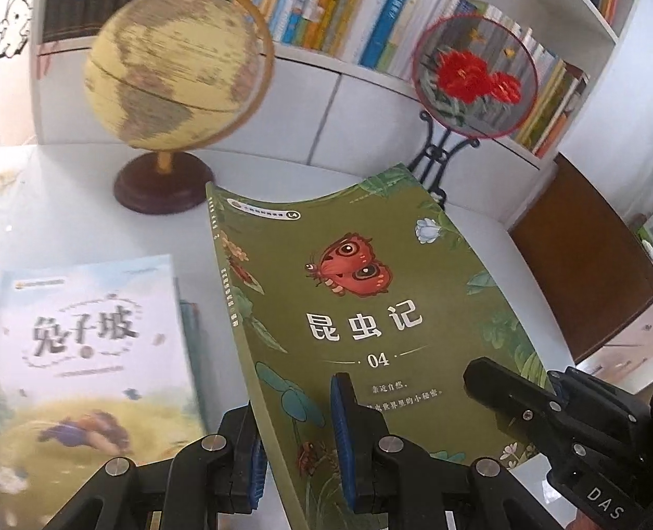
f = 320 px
Query: What's the camera depth reading for point x=143, y=492?
A) 20cm B) 5cm C) 10cm
Result: B)
Query: is point x=438, y=230 more distant from the lens than the green insect book at pixel x=357, y=328
A) No B) Yes
Result: B)
Query: Order the pale rabbit-hill book at pixel x=92, y=370 and the globe at pixel x=175, y=78 by distance to the camera: which is closest?
A) the globe B) the pale rabbit-hill book
Result: B)
Query: How far from the camera would you say the counter at pixel x=61, y=214 is?
A) 29cm B) 16cm
Result: A)
Query: How far off is point x=59, y=410 from whoever took this picture?
A) 26cm B) 13cm C) 7cm
Result: B)
Query: Estimate how far from the lens point x=397, y=387 is.
A) 10cm B) 15cm
Result: B)
Query: Could you figure out which of point x=439, y=192 and point x=196, y=233 is farther away?
A) point x=196, y=233 B) point x=439, y=192
Result: B)
